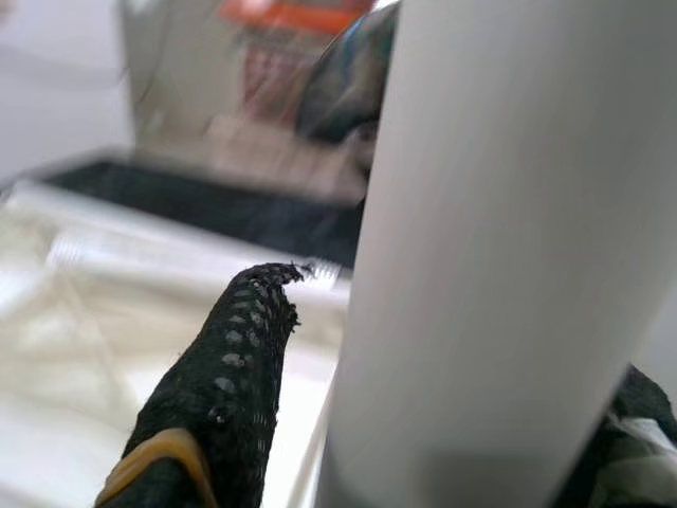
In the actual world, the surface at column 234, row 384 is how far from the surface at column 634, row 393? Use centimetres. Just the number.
5.9
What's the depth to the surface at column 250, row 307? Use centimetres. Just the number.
7.6
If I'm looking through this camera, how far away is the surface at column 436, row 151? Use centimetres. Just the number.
4.8
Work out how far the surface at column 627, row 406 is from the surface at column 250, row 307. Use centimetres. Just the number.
6.1
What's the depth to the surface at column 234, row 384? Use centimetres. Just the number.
6.1
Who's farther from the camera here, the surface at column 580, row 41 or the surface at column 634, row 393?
surface at column 634, row 393
